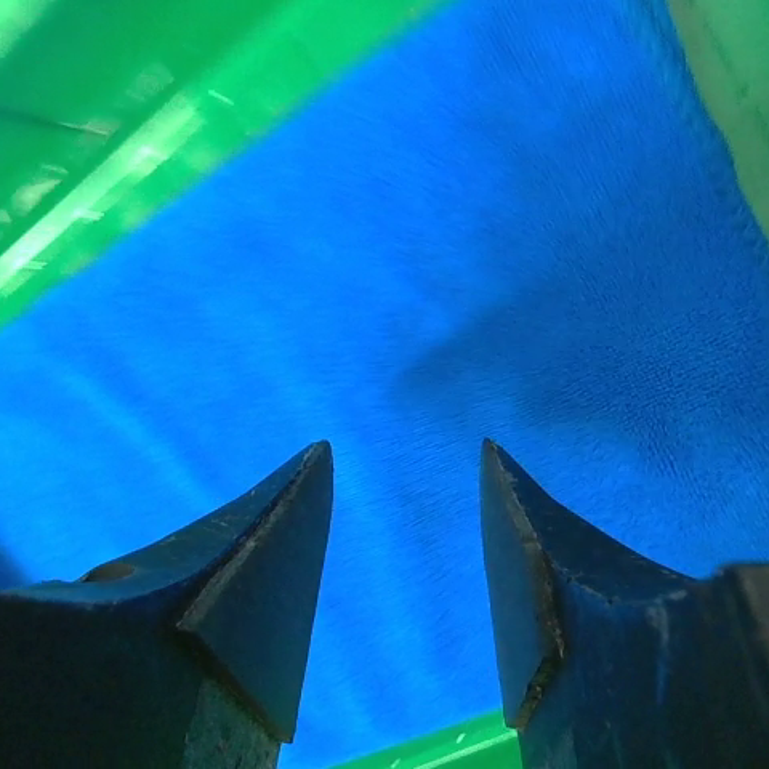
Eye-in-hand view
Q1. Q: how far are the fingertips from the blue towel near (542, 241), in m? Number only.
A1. 0.066

